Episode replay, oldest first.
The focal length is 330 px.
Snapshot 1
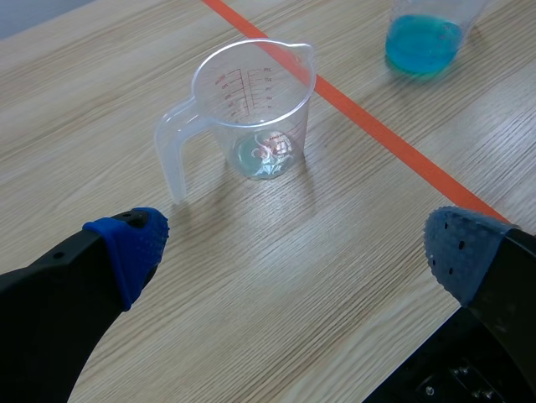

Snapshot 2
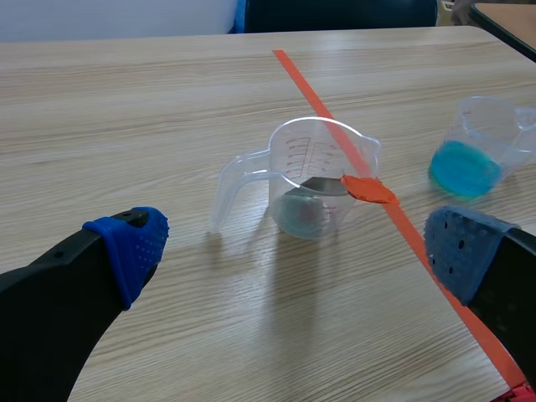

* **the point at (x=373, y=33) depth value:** 25.3 inches.
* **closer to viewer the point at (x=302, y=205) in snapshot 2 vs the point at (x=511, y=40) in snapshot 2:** The point at (x=302, y=205) in snapshot 2.
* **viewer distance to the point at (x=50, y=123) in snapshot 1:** 14.0 inches.
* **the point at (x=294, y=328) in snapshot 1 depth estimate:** 9.4 inches.
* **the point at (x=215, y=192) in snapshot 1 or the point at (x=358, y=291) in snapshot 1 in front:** The point at (x=358, y=291) in snapshot 1.
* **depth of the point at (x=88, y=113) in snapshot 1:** 14.1 inches.
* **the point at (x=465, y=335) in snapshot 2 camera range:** 11.1 inches.
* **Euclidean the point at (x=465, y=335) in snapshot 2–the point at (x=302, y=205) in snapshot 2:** 7.2 inches.
